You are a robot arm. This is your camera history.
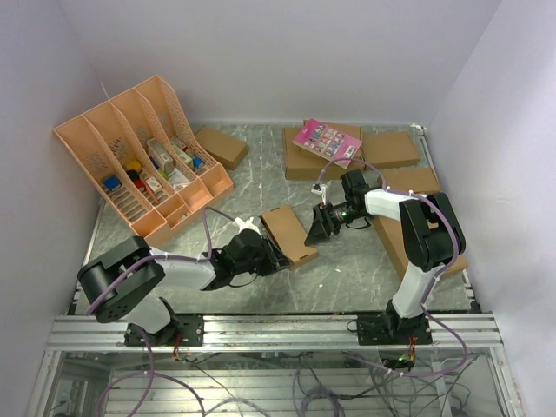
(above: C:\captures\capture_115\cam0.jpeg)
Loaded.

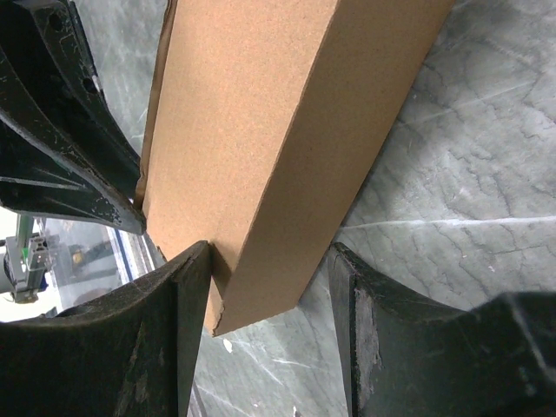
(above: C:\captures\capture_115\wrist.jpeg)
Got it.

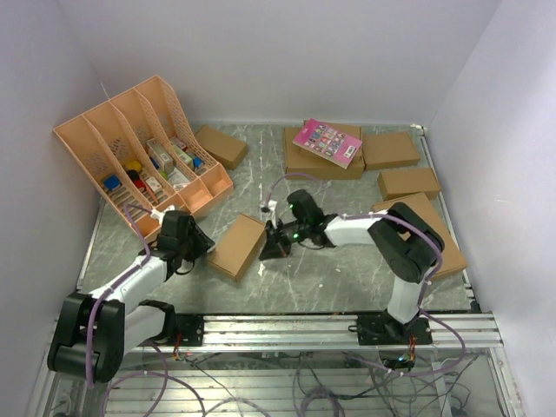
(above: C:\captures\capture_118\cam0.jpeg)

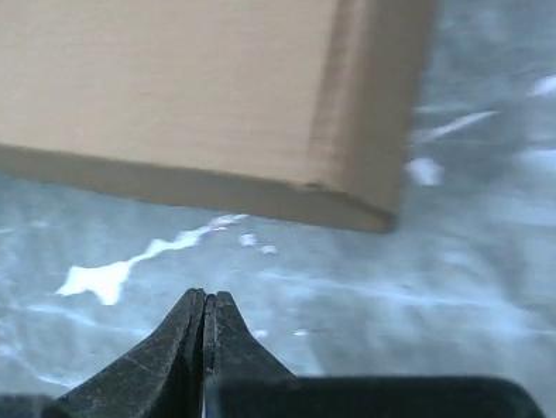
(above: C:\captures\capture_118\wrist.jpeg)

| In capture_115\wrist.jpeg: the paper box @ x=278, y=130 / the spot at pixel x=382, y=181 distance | 5.8 centimeters |
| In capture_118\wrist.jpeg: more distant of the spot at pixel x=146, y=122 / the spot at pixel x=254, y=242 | The spot at pixel x=254, y=242 |
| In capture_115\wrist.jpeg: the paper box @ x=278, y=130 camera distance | 10.7 centimeters |
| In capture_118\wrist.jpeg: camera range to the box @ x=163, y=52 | 14.5 centimeters |
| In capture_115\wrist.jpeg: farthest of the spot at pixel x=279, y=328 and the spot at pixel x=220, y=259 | The spot at pixel x=279, y=328 |
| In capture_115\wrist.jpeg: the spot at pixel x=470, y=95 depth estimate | 11.6 centimeters |
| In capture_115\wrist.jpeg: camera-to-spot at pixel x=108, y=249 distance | 40.7 centimeters |
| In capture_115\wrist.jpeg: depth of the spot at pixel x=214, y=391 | 26.8 centimeters |
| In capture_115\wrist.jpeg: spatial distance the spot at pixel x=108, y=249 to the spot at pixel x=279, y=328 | 29.4 centimeters |
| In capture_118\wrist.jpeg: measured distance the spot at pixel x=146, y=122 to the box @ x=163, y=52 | 1.8 centimeters |
